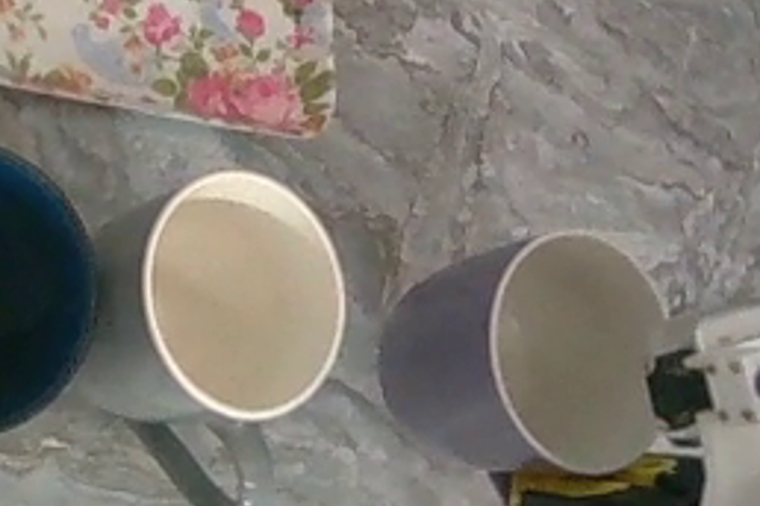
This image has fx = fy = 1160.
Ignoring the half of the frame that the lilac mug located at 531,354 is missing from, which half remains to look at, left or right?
right
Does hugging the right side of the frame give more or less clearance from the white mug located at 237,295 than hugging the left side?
more
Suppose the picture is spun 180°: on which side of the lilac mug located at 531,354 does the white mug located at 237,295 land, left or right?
right
